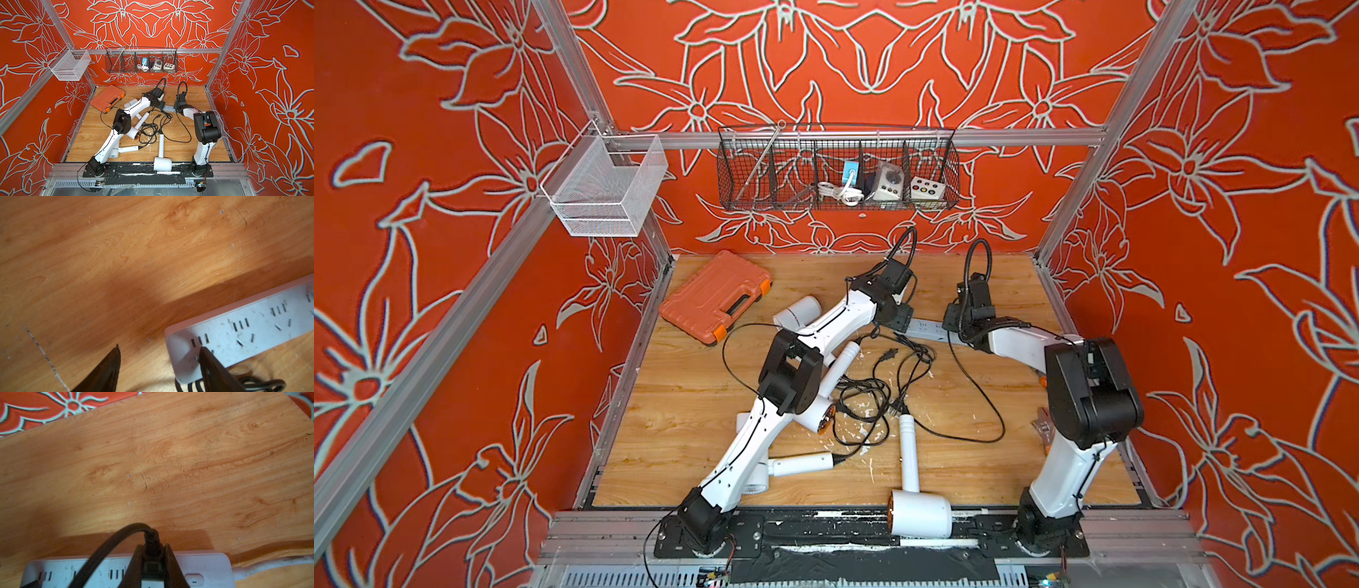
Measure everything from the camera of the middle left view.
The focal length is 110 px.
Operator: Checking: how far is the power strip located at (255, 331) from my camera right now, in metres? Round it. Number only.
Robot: 0.10
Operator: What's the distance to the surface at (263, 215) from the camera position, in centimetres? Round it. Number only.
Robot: 14
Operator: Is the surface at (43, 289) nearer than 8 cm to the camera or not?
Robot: no
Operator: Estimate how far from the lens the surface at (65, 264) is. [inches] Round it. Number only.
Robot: 5
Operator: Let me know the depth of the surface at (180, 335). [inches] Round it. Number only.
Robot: 4
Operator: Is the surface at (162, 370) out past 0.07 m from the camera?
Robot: yes
